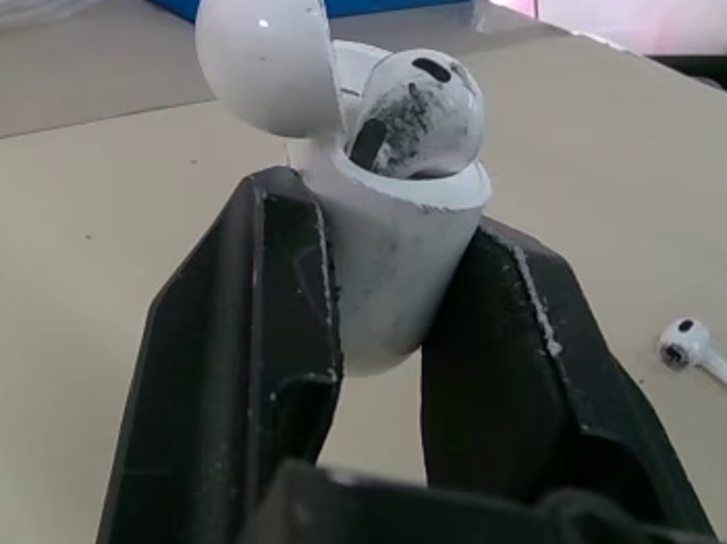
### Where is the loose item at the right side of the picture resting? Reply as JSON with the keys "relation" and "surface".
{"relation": "on", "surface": "beige tabletop"}

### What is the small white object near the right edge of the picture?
A wireless earbud

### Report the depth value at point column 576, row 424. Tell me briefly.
I'd say 66 mm.

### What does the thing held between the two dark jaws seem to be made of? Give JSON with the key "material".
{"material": "plastic"}

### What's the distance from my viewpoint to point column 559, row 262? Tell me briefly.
81 mm from the camera.

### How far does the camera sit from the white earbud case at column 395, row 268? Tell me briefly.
Around 80 mm.

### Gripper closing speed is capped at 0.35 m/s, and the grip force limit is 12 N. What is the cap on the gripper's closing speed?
0.35 m/s

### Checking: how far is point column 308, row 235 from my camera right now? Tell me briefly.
Close to 74 mm.

